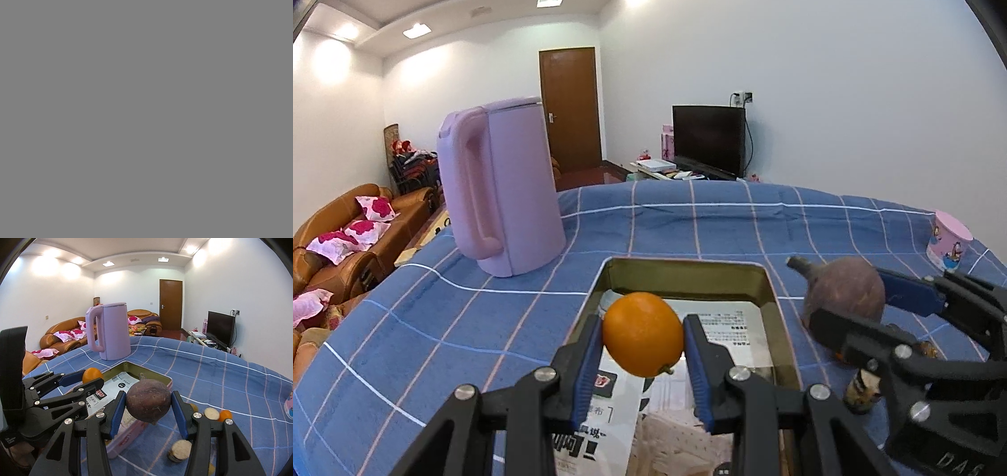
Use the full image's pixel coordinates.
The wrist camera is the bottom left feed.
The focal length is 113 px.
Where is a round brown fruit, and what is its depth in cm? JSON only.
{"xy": [149, 400], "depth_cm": 9.7}
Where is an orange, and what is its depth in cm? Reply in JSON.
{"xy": [91, 375], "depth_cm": 16.1}
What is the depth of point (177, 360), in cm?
37.6
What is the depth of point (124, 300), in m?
3.730
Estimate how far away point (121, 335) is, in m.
0.402
